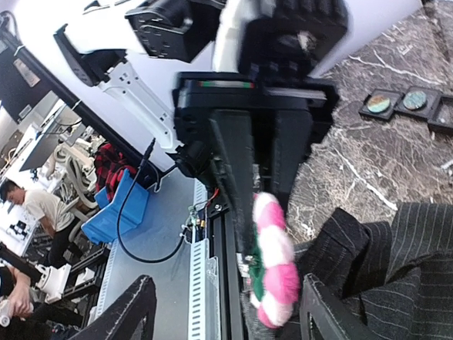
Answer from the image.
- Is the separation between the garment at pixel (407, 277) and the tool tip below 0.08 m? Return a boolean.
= false
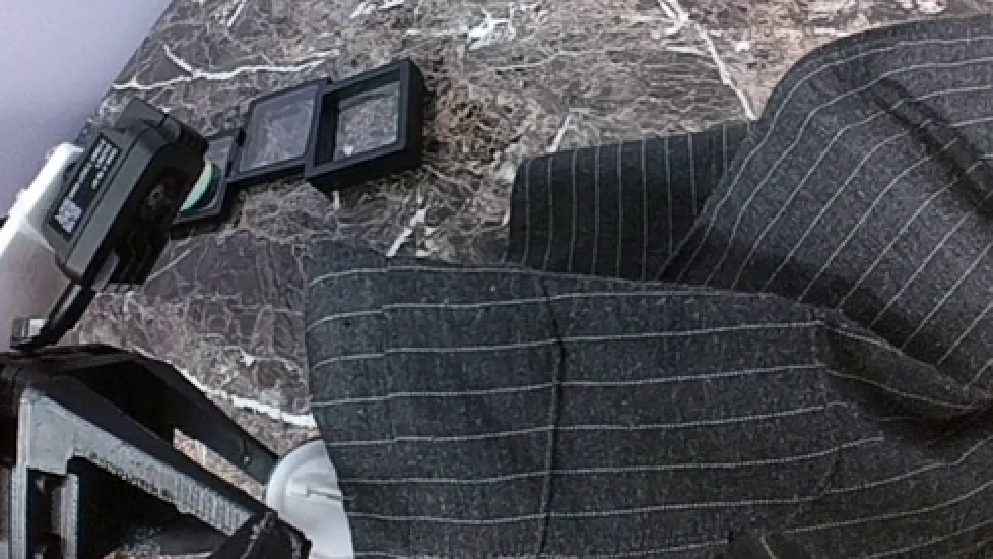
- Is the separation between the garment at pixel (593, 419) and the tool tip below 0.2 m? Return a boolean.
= true
